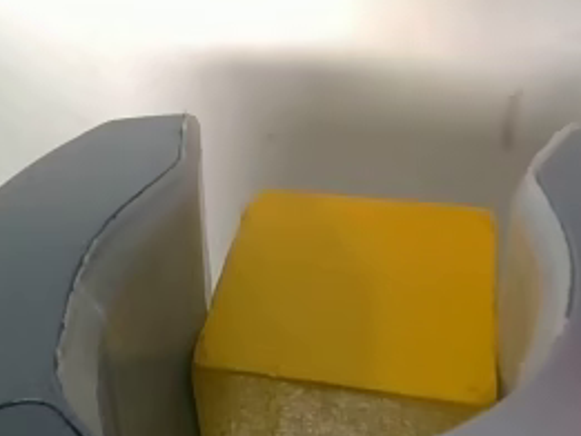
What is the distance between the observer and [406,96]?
191 millimetres

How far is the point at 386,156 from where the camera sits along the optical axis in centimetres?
20.1

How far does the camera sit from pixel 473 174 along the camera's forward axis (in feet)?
0.658

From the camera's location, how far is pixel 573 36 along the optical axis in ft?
0.583

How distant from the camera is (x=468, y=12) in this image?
177 mm
